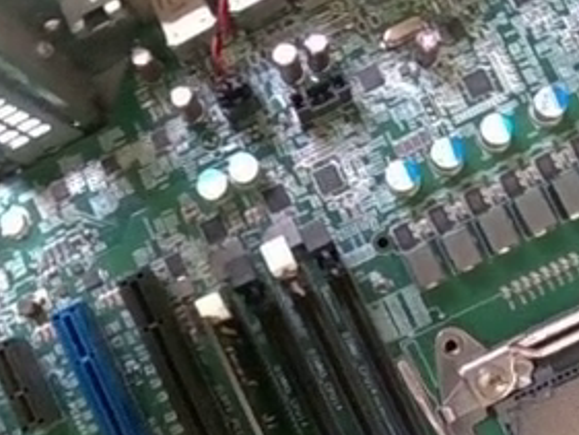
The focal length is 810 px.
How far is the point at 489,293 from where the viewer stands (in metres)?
0.209

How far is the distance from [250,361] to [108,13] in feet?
0.303

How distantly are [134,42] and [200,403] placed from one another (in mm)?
99

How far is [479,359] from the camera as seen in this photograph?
201mm

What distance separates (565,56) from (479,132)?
0.030m

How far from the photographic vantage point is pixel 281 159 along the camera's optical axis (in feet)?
0.728

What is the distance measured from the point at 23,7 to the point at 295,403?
0.116 m

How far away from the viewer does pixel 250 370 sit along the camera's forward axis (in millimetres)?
205

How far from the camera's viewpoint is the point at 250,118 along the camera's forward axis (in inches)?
8.85

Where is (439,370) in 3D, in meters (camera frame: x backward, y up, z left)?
(-0.206, -0.039, -0.039)

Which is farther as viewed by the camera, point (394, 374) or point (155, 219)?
point (155, 219)

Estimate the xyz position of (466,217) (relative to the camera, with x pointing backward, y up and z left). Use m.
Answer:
(-0.212, 0.000, -0.046)

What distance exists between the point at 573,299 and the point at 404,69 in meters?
0.075

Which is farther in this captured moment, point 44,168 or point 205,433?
point 44,168

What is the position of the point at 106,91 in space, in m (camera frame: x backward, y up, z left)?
(-0.232, 0.034, 0.050)

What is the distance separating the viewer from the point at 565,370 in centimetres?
20.1

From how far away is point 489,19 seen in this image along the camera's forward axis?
220 millimetres

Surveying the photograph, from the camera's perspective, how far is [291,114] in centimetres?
22.3

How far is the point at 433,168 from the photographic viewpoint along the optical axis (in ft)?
0.707
